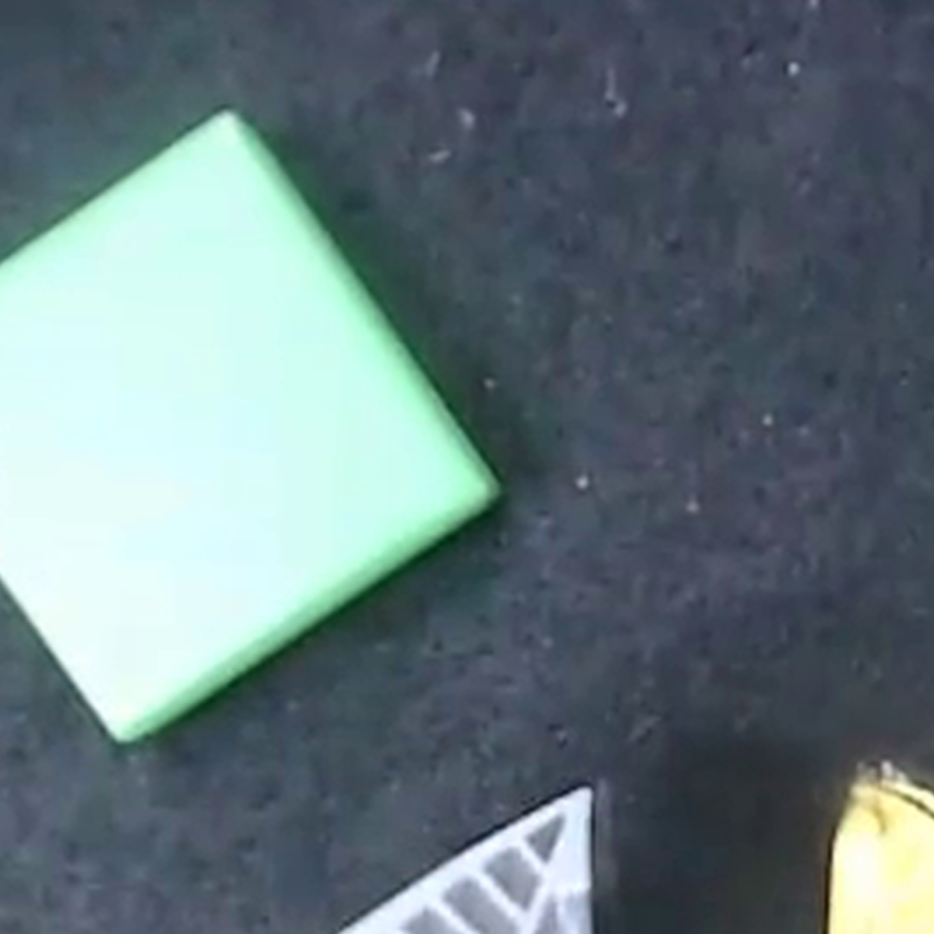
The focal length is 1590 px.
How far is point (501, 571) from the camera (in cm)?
13.2
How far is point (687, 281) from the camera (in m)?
0.13
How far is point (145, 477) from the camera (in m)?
0.12
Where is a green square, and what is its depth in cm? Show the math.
Pixel: (173, 425)
Endpoints: (43, 236), (310, 625)
Size in pixels = sqrt((310 - 43)**2 + (625 - 236)**2) = 472 px
True size ~ 3.5 cm
Distance from the camera = focal length * true size / size in pixels = 1590 * 3.5 / 472 = 11.8 cm
